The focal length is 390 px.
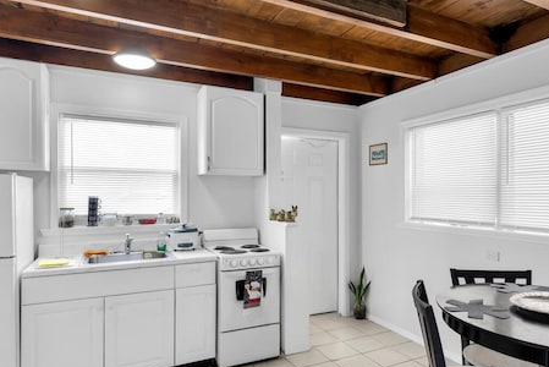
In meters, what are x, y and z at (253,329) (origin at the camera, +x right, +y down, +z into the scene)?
(-0.17, 1.28, 3.47)

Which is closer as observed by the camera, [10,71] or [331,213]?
[10,71]

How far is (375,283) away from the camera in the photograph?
14.6 feet

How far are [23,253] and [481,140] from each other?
3.70 meters

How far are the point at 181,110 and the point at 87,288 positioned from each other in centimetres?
182

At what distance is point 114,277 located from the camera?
3.11 m

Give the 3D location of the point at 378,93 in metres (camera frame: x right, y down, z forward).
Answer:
(1.16, -0.99, 4.22)

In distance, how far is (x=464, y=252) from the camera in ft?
10.7

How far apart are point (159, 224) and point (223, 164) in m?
0.84

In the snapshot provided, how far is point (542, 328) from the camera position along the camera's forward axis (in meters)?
1.58

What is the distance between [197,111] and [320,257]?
2.26 meters

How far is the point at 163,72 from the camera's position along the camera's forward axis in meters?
3.84

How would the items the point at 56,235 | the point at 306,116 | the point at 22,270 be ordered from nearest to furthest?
the point at 22,270 < the point at 56,235 < the point at 306,116

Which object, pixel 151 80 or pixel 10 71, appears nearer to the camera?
pixel 10 71

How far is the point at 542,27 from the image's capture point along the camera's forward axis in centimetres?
262

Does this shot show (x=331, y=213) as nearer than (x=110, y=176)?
No

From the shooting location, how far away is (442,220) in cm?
359

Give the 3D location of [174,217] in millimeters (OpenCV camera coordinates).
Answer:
(-961, 327, 3921)

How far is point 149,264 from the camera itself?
3196 millimetres

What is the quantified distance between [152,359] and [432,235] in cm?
266

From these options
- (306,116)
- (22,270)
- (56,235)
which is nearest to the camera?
(22,270)

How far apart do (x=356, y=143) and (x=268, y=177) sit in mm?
1394

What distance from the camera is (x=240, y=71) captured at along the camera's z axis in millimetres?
3627
